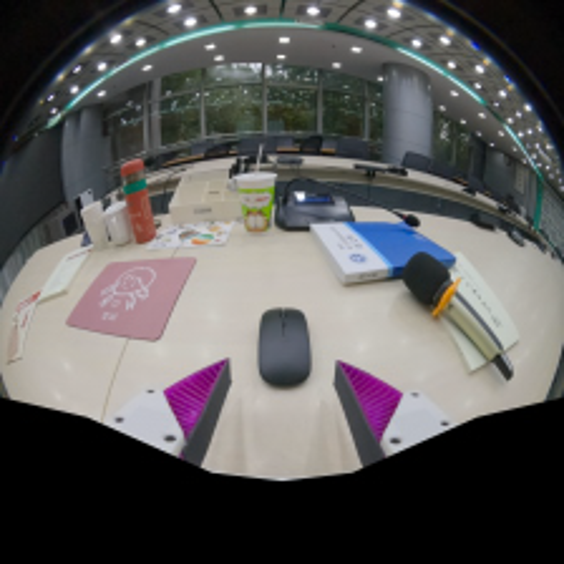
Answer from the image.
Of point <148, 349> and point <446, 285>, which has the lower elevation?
point <148, 349>
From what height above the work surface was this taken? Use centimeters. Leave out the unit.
22.1
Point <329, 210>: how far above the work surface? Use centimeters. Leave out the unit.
3.4
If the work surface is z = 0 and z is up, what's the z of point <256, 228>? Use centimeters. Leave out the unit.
1.9
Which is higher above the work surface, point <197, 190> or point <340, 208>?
point <197, 190>
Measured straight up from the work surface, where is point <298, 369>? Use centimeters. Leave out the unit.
1.9
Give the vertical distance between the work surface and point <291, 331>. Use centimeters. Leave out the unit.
2.2
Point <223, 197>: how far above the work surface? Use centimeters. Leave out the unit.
5.7
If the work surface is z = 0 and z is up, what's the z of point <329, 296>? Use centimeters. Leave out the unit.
0.0
